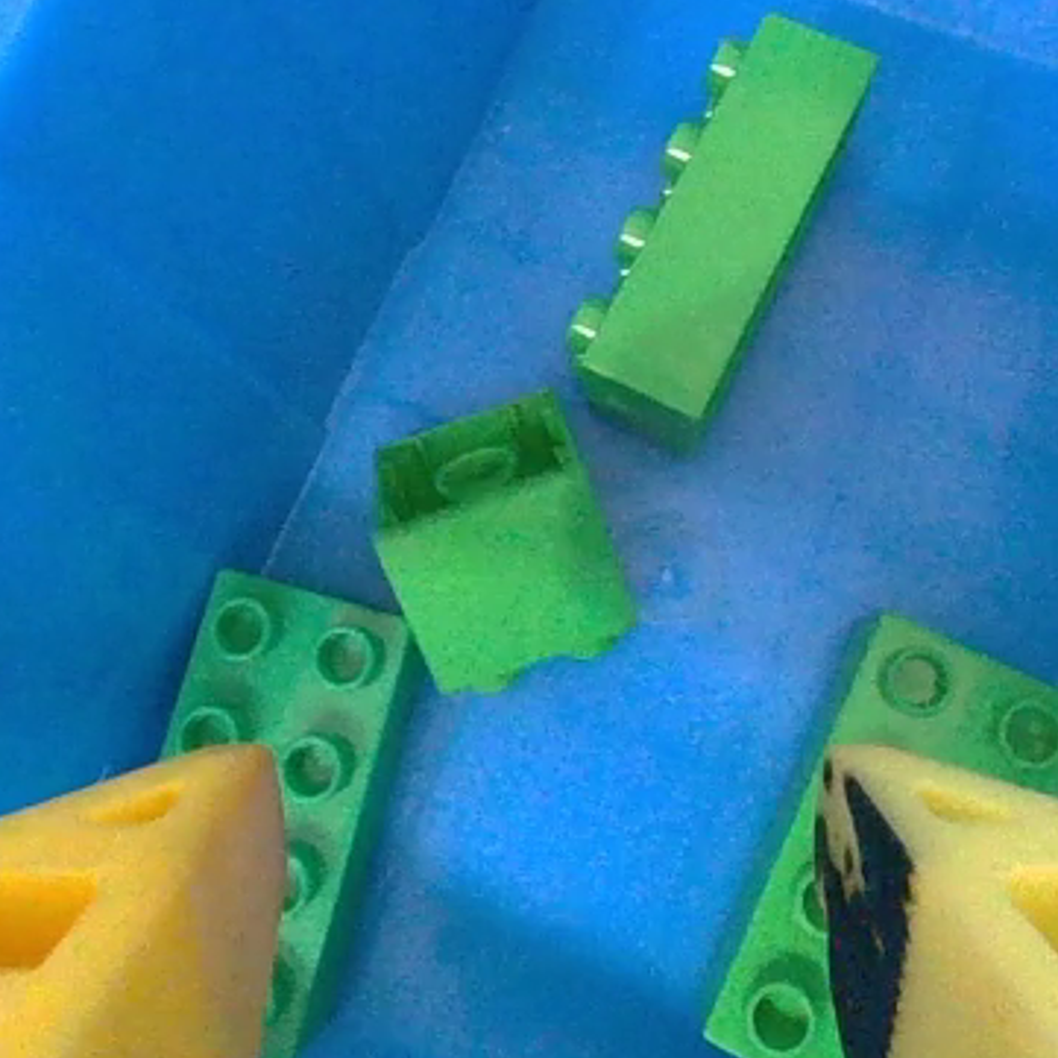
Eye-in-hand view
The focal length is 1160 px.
Input: How wide must the gripper open to fit around the small green brick at (493, 546)? (Unit: mm) Tell me briefly.
Output: 33 mm, roughly.
